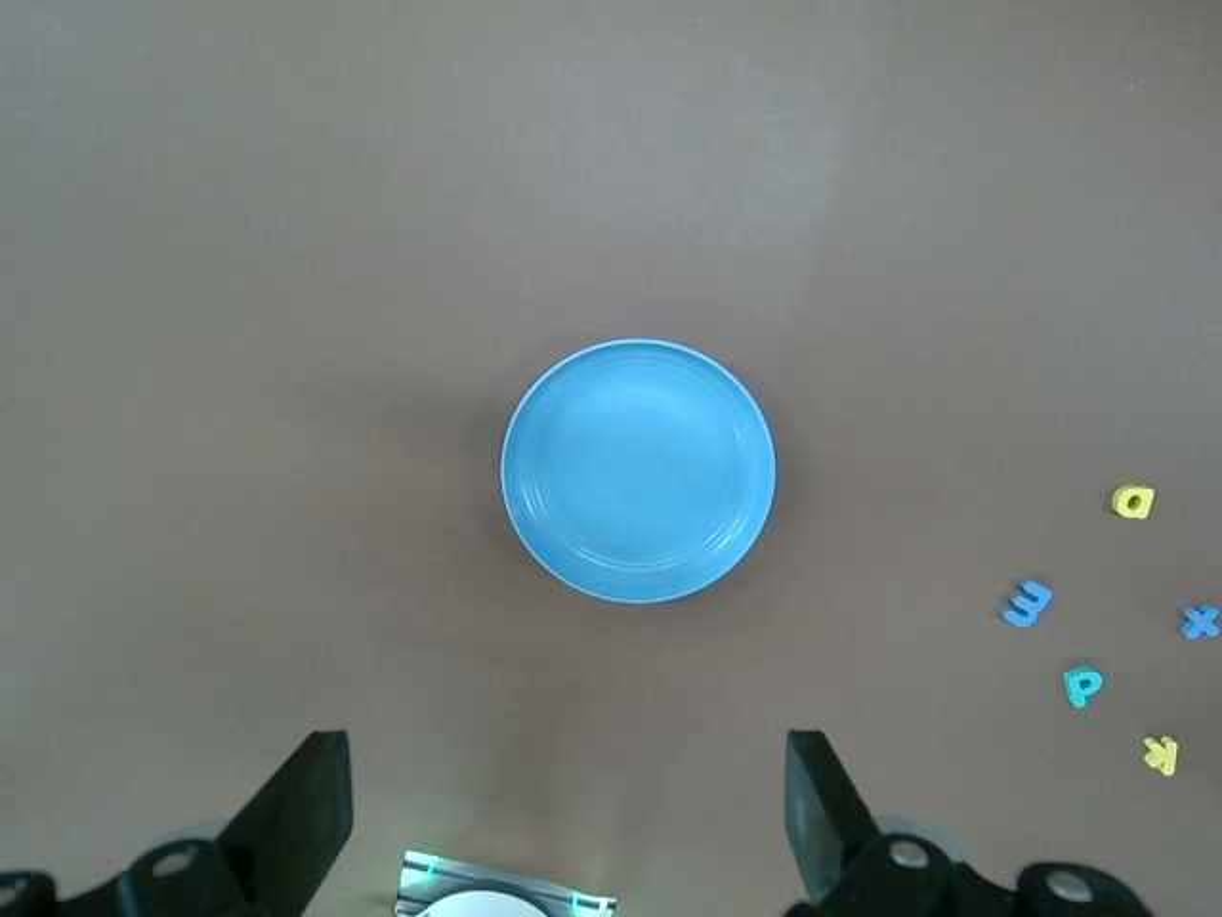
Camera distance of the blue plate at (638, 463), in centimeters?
55.1 centimeters or so.

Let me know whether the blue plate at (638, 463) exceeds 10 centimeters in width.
Yes.

